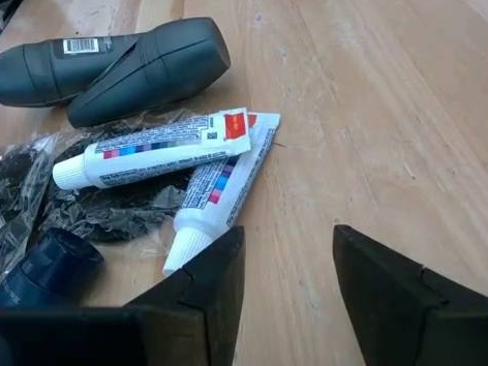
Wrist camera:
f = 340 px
1. How should I move — left/right, up/down — so the gripper aims at the small white tube near (223,179)?
0.025 m to the left, then 0.004 m up
2. left or right of the jaws: the white rounded cap near (69,176)
Left
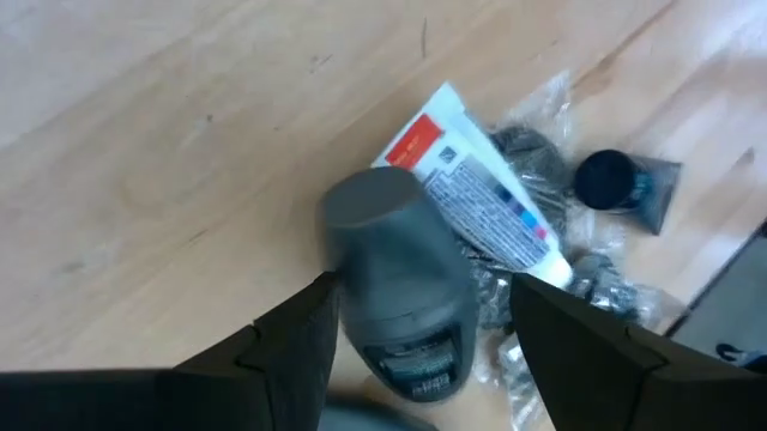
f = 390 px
3. How should I move — left/right, up/down — so the gripper aims at the white toothpaste tube near (444,149)?
0.009 m to the right, then 0.033 m up
